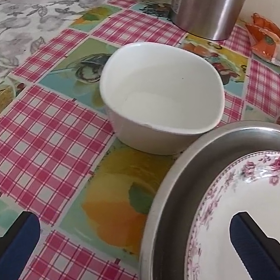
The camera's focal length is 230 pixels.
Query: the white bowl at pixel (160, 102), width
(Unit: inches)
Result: 4.2
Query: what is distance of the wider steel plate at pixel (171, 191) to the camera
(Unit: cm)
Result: 14.4
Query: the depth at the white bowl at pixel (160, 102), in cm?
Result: 25.8
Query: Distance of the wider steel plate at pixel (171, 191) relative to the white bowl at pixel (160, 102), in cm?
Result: 14.0
